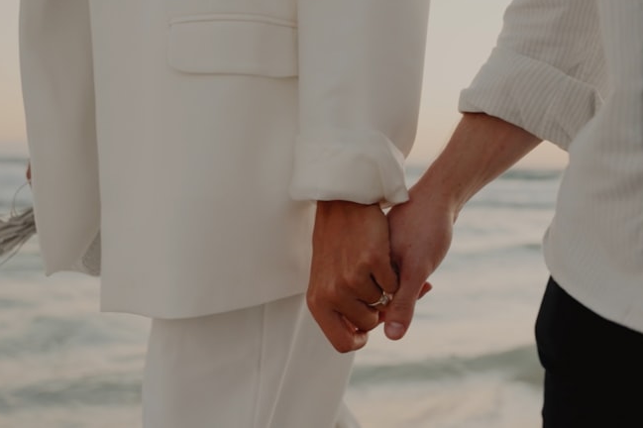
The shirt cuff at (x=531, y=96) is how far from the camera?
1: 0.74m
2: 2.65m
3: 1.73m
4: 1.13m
3
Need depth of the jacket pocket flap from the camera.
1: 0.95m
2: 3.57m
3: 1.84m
3
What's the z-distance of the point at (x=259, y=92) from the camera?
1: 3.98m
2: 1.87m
2
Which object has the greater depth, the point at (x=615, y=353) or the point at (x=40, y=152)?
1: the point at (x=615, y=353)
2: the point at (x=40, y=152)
2
